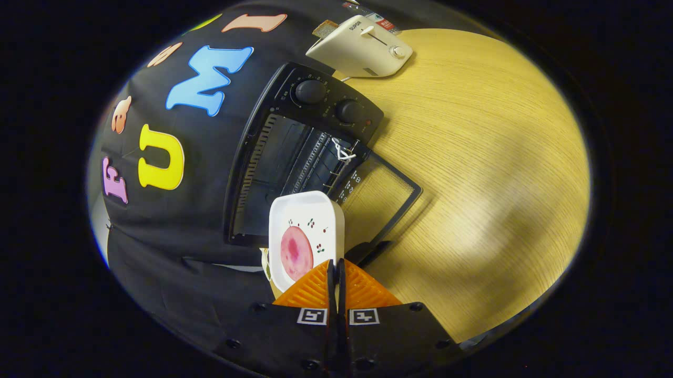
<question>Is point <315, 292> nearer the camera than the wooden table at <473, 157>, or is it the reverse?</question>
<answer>point <315, 292></answer>
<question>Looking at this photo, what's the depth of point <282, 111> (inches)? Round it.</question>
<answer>7</answer>
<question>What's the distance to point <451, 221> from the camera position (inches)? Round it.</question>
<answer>6</answer>
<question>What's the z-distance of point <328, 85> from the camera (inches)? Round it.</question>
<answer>7</answer>
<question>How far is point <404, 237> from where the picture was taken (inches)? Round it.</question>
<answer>7</answer>
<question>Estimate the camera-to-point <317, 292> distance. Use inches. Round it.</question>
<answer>4</answer>
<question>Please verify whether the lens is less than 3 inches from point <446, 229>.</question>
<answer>no</answer>
